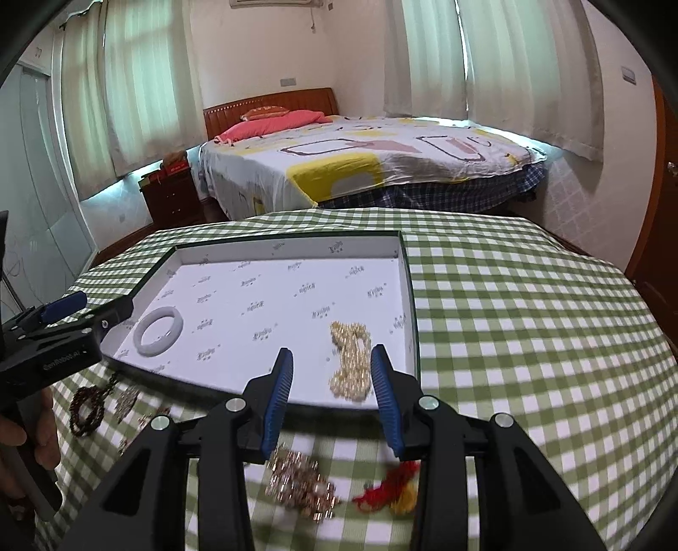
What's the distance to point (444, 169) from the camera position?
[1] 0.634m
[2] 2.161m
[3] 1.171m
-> [1] 0.634m
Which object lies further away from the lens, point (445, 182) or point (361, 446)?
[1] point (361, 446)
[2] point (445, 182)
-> [2] point (445, 182)
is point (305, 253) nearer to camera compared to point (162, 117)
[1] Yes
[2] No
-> [1] Yes
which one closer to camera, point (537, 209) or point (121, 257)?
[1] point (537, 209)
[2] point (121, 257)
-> [2] point (121, 257)
